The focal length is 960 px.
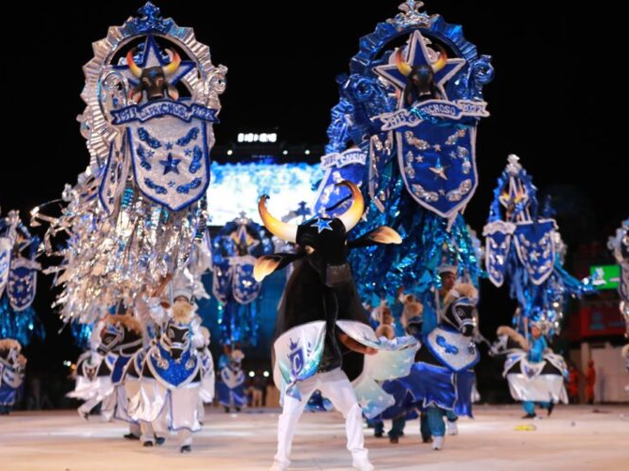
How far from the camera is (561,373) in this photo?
18110 millimetres

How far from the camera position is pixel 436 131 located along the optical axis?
423 inches

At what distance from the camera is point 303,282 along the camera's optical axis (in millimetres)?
7941

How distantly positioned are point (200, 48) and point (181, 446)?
15.0 feet

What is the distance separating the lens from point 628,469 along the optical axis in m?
7.51

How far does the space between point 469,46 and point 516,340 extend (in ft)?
27.1

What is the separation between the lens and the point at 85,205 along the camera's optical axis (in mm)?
11639

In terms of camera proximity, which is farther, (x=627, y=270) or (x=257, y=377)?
(x=257, y=377)

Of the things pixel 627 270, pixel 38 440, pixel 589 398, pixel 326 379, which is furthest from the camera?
pixel 589 398

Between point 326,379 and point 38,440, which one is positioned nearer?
point 326,379

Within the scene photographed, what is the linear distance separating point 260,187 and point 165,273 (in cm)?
2455

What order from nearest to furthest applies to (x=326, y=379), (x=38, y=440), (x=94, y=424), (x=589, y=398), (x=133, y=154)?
(x=326, y=379), (x=133, y=154), (x=38, y=440), (x=94, y=424), (x=589, y=398)

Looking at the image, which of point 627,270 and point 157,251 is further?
point 627,270

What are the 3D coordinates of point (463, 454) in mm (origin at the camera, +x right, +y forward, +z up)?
(1439, 9239, -2117)

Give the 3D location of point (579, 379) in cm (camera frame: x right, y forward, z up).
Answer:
(851, 3073, -463)

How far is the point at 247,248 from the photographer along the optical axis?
74.7 ft

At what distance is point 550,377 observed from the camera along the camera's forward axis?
59.0 ft

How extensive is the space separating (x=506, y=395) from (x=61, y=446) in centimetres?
2226

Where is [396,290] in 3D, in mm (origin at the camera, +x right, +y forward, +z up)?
(970, 11253, -650)

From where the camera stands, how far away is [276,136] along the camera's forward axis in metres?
37.9

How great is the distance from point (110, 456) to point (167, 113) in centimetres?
363

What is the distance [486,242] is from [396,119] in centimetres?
1035

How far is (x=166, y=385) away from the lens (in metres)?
10.4
